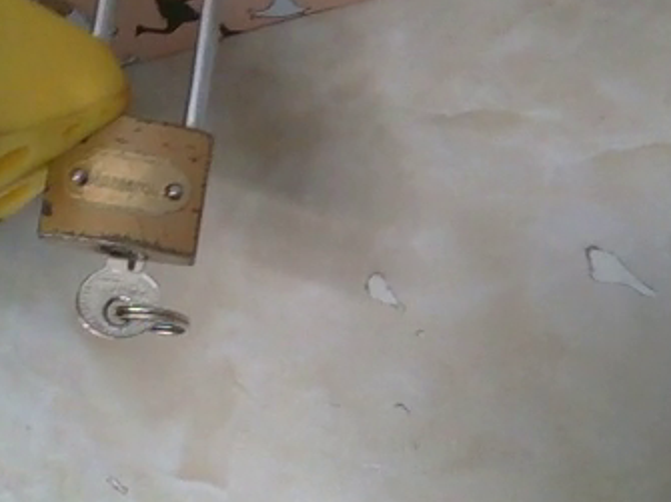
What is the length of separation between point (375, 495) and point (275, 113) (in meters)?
0.102

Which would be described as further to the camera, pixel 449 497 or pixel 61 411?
pixel 61 411

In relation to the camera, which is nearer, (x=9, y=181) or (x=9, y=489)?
(x=9, y=181)

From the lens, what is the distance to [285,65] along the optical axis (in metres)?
0.216

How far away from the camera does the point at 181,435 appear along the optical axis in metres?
0.198

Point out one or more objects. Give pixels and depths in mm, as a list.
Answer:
- key [115, 299]: 149 mm
- padlock [125, 193]: 148 mm

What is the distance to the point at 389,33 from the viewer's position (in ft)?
0.675

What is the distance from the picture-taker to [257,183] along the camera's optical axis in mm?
209

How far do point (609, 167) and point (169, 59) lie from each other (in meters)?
0.129

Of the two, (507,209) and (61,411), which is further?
(61,411)

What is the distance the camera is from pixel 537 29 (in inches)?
7.50

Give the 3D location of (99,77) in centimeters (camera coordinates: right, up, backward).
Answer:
(-4.4, 3.2, -14.8)

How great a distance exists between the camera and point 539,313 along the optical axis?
0.568 feet

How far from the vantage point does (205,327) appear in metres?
0.204

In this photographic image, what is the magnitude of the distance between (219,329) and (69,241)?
0.061 meters

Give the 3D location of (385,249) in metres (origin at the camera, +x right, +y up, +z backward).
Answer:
(0.012, 0.000, -0.191)

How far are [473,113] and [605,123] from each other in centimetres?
3.1

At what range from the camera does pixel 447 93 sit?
19.5 cm
